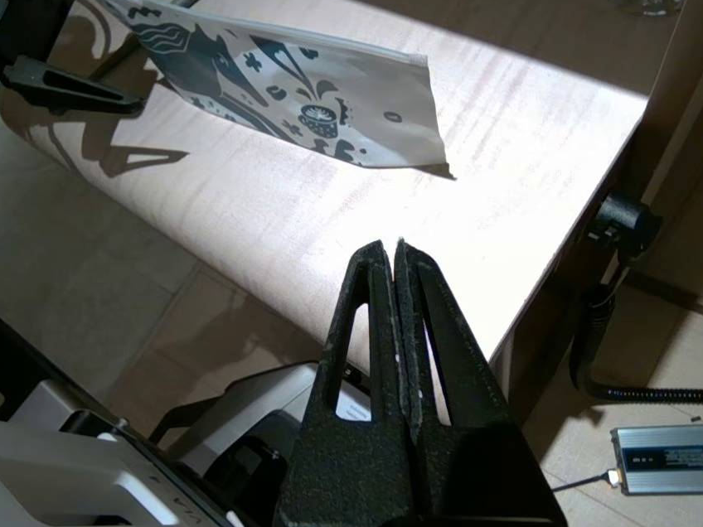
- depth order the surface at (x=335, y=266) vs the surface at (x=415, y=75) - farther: The surface at (x=335, y=266)
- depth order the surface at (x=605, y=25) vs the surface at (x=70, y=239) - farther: The surface at (x=70, y=239)
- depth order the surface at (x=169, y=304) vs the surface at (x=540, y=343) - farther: The surface at (x=169, y=304)
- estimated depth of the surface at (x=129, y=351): 125.8 centimeters
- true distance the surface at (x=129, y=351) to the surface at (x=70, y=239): 40.0 centimeters
